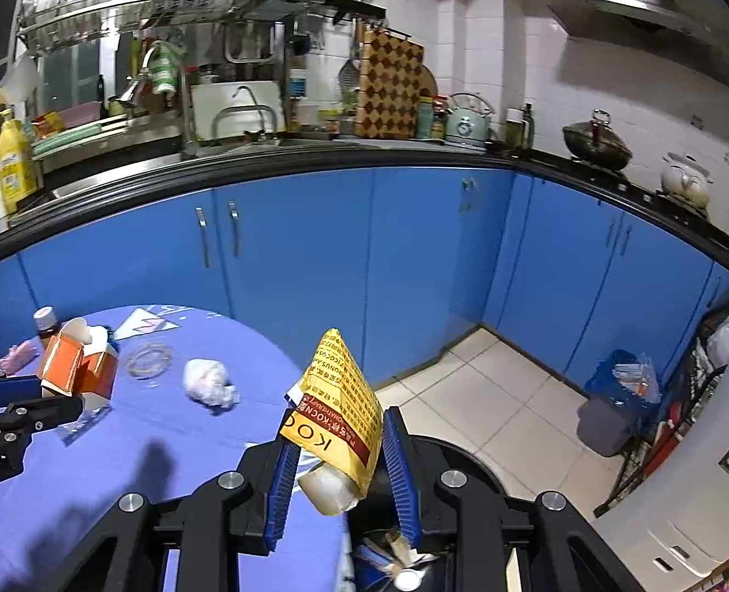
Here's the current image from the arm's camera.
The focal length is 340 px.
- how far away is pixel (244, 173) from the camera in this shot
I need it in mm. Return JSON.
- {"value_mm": 555}
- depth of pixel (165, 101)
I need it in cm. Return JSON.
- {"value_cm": 76.5}
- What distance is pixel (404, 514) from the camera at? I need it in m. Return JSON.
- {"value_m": 0.068}
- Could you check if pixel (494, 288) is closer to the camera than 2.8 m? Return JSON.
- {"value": true}
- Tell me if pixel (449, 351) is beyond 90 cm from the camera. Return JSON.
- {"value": true}
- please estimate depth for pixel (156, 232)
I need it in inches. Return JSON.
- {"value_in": 19.1}
